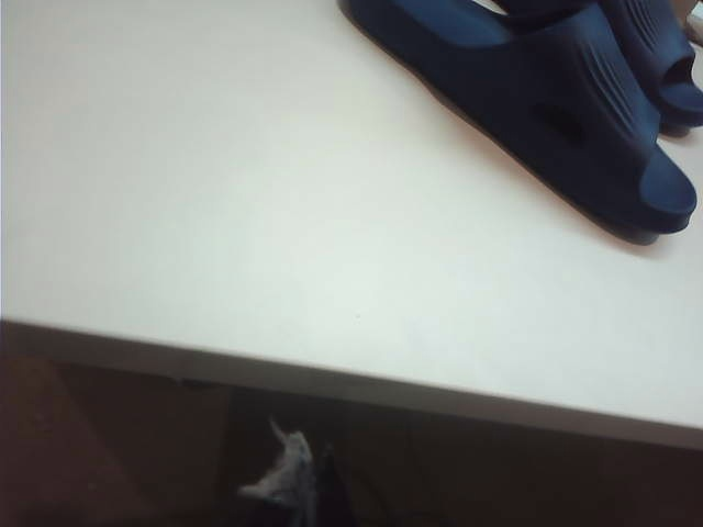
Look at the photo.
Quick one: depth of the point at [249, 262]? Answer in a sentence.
It's about 20.0cm away.
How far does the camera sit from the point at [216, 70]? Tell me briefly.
26.0cm from the camera.
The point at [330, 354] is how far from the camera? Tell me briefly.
Close to 19.0cm.
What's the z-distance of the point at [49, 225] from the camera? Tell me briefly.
17.7cm.
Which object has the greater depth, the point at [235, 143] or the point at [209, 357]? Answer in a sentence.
The point at [235, 143] is more distant.
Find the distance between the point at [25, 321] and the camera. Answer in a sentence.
I'd say 15.7cm.
